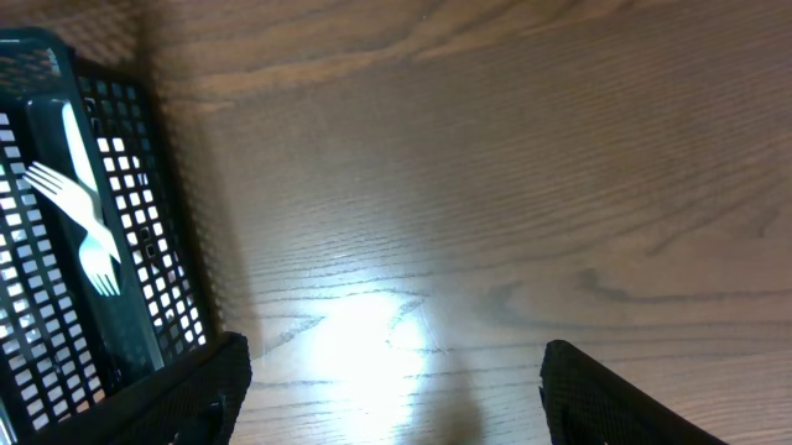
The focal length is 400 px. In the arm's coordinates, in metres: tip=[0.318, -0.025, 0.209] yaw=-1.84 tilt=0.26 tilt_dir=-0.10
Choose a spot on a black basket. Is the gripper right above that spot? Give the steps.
Black basket: at (87, 340)
Going straight down, the gripper lands at: (406, 215)
Error right in the picture ≈ -0.266 m
Error up in the picture ≈ -0.108 m
Picture right, in the arm's axes = (cos(yaw), sin(yaw)) = (cos(-1.84), sin(-1.84)) = (-0.266, -0.964)
Picture up, in the arm's axes = (-sin(yaw), cos(yaw)) = (0.964, -0.266)
Move = error right × picture right + error up × picture up = -0.266 × (-0.266, -0.964) + (-0.108) × (0.964, -0.266) = (-0.033, 0.285) m
Target = tip + move = (0.318, -0.025) + (-0.033, 0.285) = (0.285, 0.260) m
Length of the move = √((-0.033)² + 0.285²) = 0.287 m
Lined up (within 0.02 m)? 0.287 ≥ 0.02, so no
